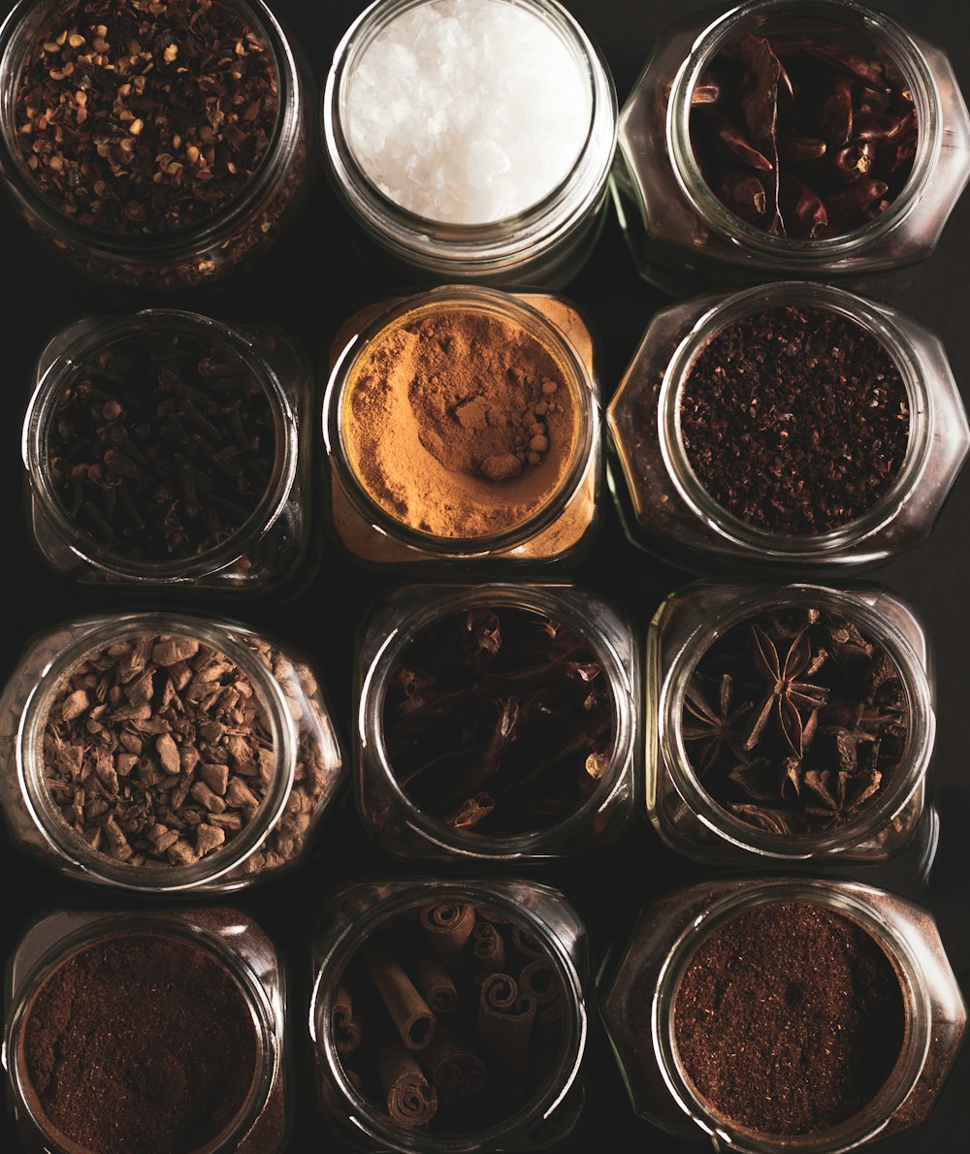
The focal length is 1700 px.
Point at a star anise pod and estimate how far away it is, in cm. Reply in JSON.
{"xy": [788, 690], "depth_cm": 40.5}
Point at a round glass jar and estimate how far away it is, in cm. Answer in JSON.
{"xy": [172, 456], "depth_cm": 40.0}
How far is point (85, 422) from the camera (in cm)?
40.2
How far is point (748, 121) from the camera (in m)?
0.40
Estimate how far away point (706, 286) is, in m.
0.43
